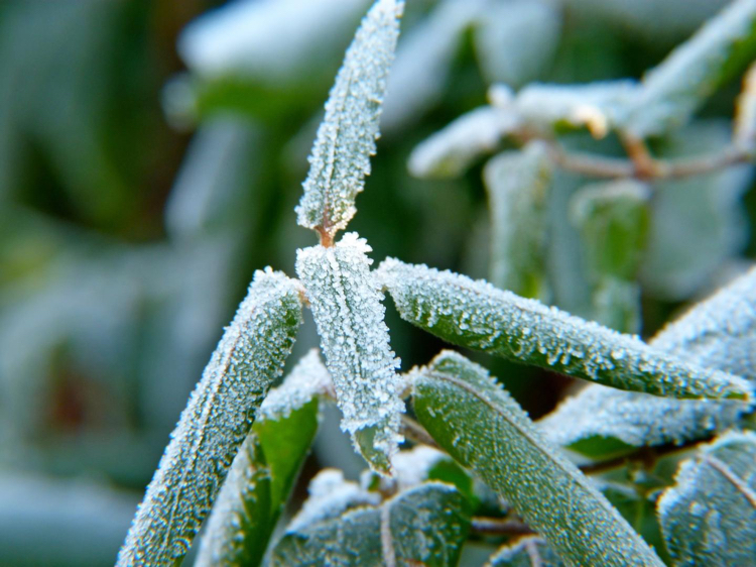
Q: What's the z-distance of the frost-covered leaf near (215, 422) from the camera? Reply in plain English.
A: 0.148 metres from the camera.
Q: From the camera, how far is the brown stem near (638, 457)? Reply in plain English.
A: The depth is 0.187 metres.
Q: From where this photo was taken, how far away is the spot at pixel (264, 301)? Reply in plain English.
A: Somewhere near 0.154 metres.
